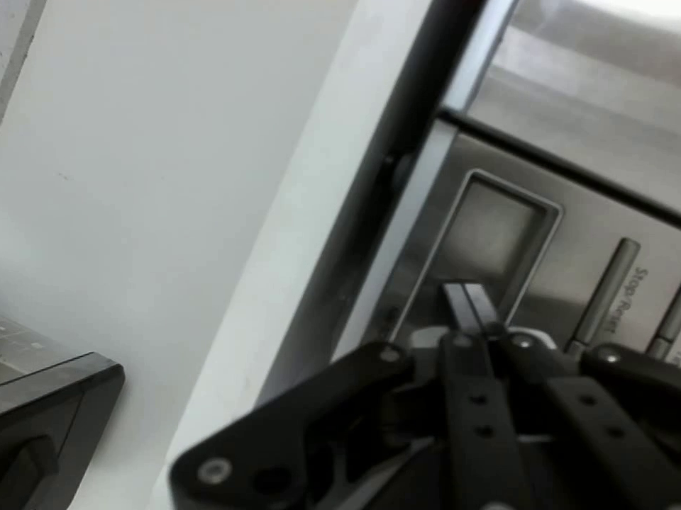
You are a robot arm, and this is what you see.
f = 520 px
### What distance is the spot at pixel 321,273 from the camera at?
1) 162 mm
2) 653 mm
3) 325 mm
1) 162 mm

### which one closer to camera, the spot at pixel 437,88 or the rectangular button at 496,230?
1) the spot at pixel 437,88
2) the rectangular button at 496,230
2) the rectangular button at 496,230

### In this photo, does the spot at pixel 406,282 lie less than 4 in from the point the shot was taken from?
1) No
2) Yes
1) No

